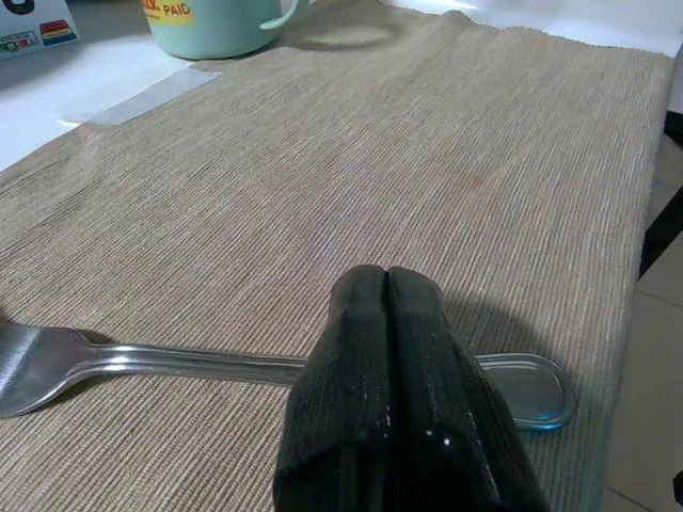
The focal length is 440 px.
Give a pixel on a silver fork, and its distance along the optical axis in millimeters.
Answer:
[160, 362], 119 millimeters

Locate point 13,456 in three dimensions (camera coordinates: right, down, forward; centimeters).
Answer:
(-7.9, 4.8, 10.2)

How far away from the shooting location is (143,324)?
0.420ft

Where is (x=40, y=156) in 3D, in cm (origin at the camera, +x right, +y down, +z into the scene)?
(-13.4, -4.3, 18.8)

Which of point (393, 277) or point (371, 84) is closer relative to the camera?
point (393, 277)

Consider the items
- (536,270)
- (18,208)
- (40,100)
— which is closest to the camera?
(536,270)

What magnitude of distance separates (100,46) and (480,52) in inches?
9.39

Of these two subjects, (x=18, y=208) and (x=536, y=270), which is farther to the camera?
(x=18, y=208)

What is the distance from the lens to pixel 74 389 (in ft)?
0.371

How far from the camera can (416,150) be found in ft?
0.627

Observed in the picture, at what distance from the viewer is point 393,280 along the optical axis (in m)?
0.096

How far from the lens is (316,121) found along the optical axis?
20.9 cm

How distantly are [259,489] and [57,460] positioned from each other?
0.049 m

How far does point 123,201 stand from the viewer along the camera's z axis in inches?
6.59

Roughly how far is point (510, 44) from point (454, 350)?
10.52 inches

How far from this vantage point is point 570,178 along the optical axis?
0.583 feet

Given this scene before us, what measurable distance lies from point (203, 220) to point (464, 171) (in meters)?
0.108

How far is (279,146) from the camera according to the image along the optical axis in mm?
194
